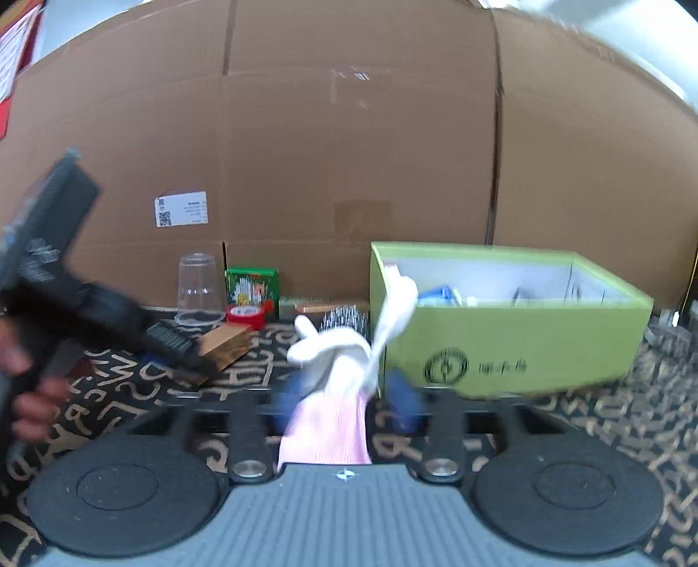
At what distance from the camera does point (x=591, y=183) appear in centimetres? 37.5
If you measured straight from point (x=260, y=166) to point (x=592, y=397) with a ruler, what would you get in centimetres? 44.6
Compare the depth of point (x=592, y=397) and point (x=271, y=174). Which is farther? point (x=271, y=174)
